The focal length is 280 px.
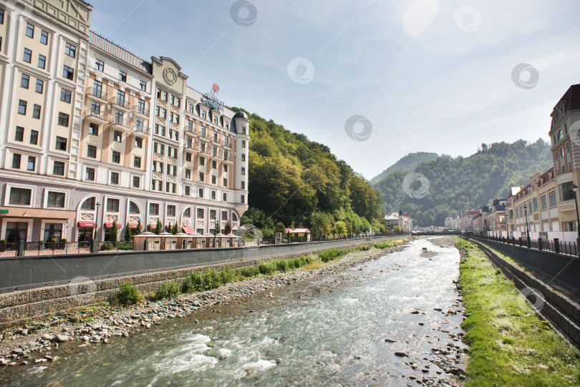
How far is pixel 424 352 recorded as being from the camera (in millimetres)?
12242

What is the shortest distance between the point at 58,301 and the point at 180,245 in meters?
13.1

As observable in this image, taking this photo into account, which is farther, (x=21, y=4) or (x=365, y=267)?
(x=365, y=267)

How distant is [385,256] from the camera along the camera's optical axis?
5656cm

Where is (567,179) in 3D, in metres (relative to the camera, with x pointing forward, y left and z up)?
(32.16, -31.60, 1.55)

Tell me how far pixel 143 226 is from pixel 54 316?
68.5 feet

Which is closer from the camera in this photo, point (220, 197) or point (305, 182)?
point (220, 197)

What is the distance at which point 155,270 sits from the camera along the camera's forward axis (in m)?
22.4

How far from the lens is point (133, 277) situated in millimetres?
20266

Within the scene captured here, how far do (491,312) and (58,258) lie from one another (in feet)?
81.3

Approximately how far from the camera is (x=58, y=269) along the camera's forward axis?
667 inches

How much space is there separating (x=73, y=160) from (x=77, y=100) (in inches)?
248

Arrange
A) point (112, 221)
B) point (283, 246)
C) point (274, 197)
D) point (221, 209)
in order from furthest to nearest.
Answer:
point (274, 197)
point (221, 209)
point (283, 246)
point (112, 221)

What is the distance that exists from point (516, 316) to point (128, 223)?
117 feet

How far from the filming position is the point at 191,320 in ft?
55.2

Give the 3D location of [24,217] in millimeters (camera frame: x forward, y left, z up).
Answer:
(24656, 23165, -2063)

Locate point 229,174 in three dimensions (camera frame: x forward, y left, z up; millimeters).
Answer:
(50500, 10821, 3330)

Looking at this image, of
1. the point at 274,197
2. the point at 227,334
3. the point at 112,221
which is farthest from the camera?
the point at 274,197

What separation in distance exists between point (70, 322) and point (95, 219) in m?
18.2

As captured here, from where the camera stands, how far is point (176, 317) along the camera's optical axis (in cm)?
1731

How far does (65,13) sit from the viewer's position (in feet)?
92.2

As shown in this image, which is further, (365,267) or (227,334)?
(365,267)

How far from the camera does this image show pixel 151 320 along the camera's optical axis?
16281mm
